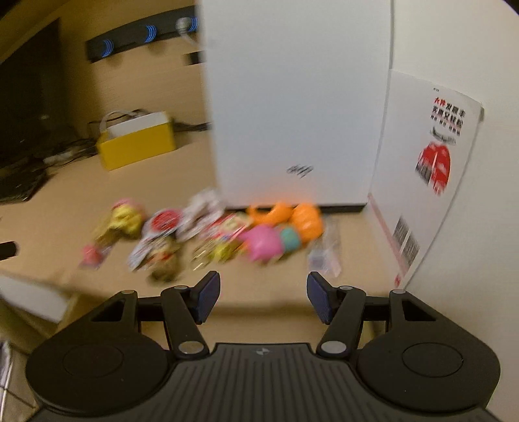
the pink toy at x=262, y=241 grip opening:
1.6 in.
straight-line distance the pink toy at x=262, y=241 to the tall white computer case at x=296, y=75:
7.1 in.
